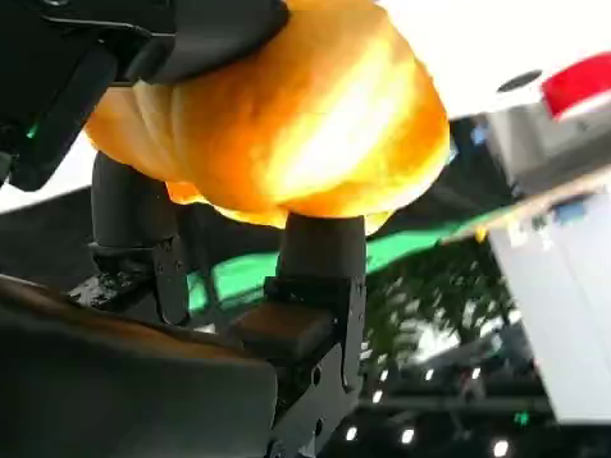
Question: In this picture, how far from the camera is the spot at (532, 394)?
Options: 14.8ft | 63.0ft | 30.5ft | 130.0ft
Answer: 14.8ft

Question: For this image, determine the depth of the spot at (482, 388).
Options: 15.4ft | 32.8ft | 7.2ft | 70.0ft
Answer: 15.4ft

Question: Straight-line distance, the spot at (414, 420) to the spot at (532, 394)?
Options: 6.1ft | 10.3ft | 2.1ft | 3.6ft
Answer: 3.6ft

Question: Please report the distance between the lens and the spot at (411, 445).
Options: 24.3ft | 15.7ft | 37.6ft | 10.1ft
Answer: 15.7ft

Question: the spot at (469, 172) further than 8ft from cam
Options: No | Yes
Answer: No

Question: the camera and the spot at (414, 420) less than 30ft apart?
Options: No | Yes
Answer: Yes

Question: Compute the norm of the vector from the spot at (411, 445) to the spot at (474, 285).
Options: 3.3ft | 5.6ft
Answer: 5.6ft

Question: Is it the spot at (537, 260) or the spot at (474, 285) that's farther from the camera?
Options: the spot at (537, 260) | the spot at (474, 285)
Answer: the spot at (474, 285)

